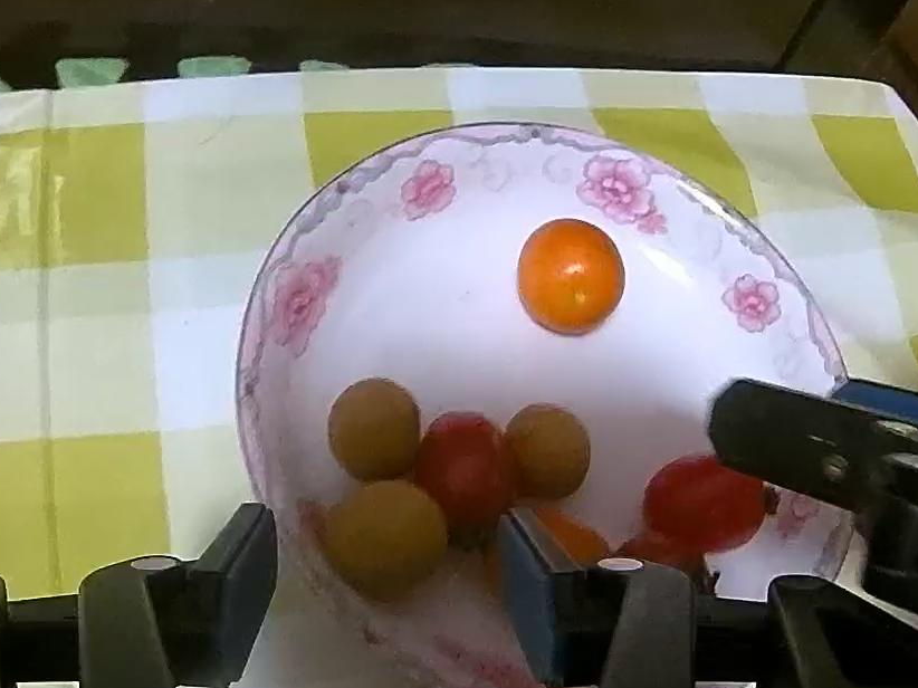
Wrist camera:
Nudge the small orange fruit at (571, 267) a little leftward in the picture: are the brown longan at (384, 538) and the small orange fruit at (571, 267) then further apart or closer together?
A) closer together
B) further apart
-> A
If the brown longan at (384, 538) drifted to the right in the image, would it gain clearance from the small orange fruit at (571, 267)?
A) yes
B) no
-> B
